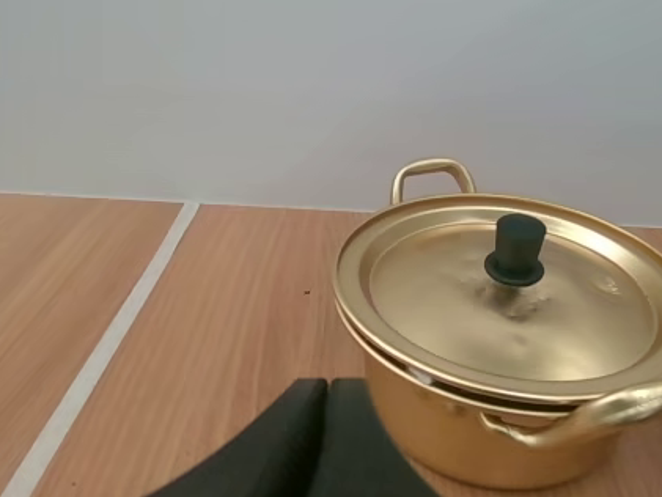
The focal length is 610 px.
depth to the spot at column 453, row 327 - 25.2 cm
the spot at column 154, row 478 camera range - 27.8 cm
depth reading for the spot at column 118, row 170 - 50.2 cm
the spot at column 154, row 478 to the spot at column 217, row 90 straight line - 28.4 cm
